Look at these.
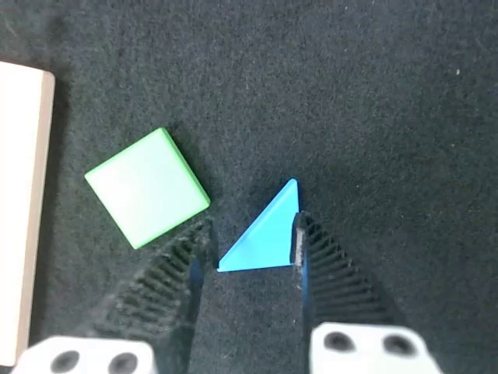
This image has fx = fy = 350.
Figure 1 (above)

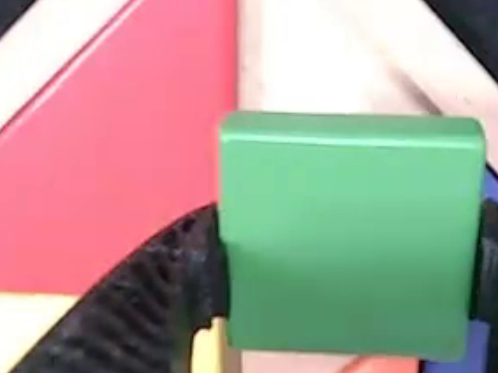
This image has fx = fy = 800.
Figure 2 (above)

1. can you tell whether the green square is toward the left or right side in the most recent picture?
right
